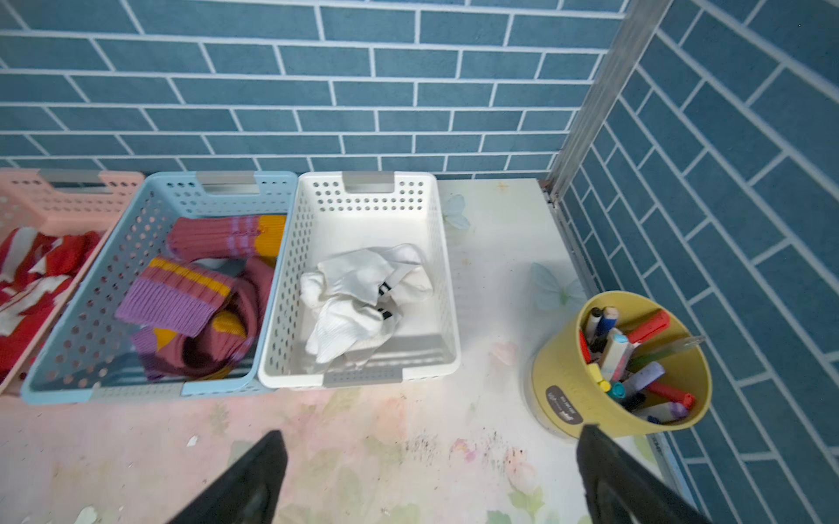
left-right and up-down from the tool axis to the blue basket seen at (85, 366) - left: 37.6 cm / down: 14.5 cm
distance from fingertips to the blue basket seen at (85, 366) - 44.2 cm
